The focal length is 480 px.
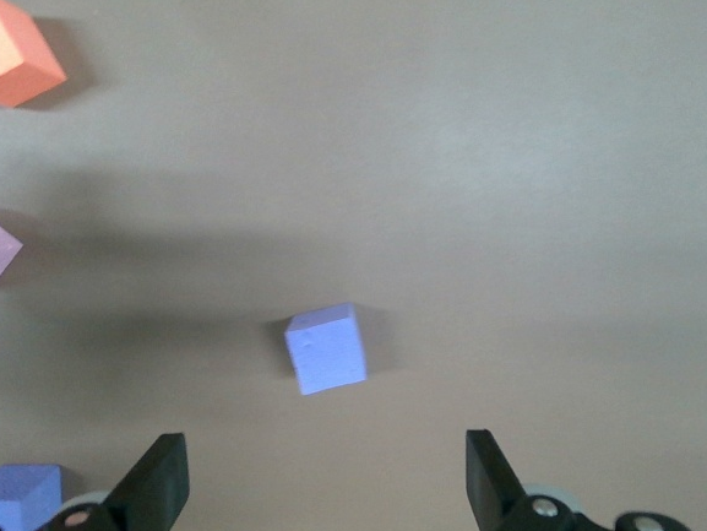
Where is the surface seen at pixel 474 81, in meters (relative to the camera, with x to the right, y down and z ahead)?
(0.115, -0.174, 0.446)

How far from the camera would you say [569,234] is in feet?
1.54

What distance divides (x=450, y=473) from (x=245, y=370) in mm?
246

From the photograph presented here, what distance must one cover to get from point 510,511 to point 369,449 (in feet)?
1.37

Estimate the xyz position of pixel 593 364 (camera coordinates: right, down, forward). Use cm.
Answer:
(25.2, 10.4, 49.2)

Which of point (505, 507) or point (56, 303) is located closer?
point (505, 507)

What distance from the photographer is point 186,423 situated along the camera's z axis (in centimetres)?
49.7

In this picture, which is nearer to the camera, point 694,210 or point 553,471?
point 694,210

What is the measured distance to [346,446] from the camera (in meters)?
0.50

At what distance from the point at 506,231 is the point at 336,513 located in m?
0.35

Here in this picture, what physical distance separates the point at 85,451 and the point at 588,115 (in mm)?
616

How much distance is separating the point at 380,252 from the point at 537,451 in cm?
27.7

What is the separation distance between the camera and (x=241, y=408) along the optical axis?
495 millimetres

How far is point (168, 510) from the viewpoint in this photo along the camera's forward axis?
0.14 m

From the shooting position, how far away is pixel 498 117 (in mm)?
452

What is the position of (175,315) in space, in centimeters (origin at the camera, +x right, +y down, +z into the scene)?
(-17.9, 5.1, 47.9)

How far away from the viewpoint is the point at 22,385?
1.603 feet

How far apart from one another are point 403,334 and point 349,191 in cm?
15.3

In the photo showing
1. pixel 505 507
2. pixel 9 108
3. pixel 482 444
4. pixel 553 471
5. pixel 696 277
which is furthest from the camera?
pixel 553 471

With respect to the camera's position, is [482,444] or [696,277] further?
[696,277]

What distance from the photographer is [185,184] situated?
1.505 feet

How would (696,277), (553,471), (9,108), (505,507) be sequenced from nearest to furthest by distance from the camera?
(505,507), (9,108), (696,277), (553,471)

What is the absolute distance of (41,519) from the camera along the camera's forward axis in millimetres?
471
